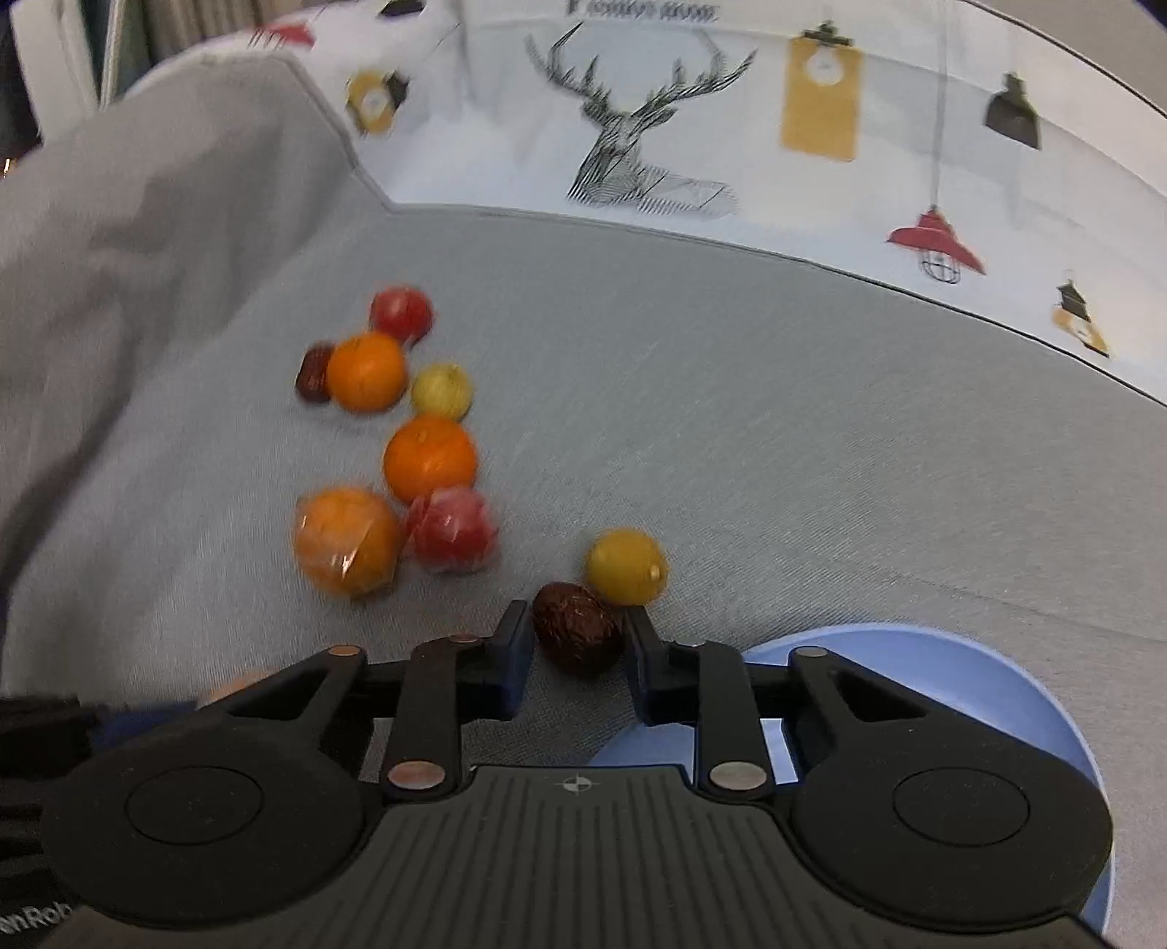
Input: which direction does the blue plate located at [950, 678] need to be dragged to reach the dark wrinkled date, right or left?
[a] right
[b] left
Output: b
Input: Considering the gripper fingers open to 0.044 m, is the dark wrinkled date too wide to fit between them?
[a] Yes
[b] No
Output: b
